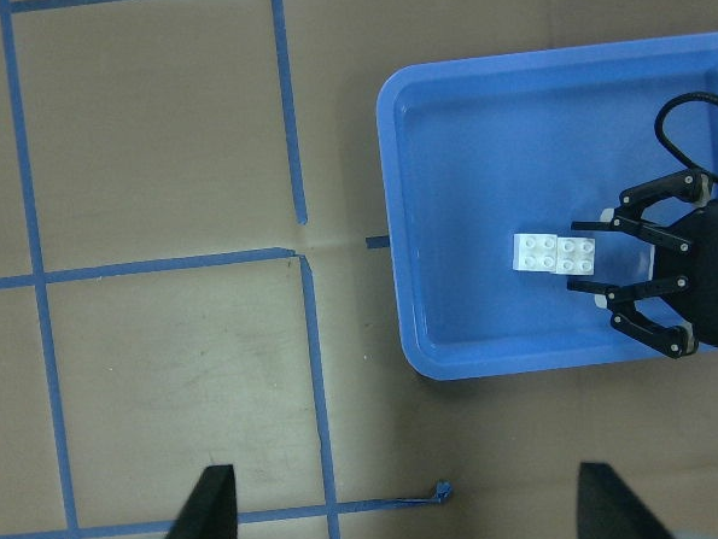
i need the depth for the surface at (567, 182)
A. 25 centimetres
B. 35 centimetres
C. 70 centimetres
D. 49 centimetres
D. 49 centimetres
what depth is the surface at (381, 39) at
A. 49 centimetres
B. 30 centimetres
A. 49 centimetres
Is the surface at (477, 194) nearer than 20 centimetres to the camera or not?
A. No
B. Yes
A. No
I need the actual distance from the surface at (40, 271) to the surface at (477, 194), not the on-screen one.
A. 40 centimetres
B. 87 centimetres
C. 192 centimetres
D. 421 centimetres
A. 40 centimetres
